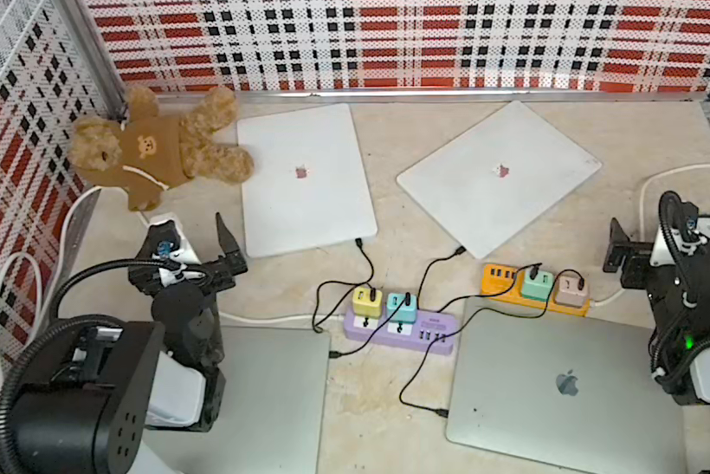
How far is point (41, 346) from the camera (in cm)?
48.3
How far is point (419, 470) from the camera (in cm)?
81.7
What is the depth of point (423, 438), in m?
0.840
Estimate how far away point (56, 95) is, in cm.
107.3
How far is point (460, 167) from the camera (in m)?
1.127
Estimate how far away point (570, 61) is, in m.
1.248
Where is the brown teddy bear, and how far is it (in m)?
(145, 151), 1.047 m
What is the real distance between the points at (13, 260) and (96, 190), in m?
0.190
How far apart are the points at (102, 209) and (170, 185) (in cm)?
12.5
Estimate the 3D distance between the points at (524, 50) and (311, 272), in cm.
59.4
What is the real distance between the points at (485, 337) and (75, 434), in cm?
59.0
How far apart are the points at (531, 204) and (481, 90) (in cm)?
30.7
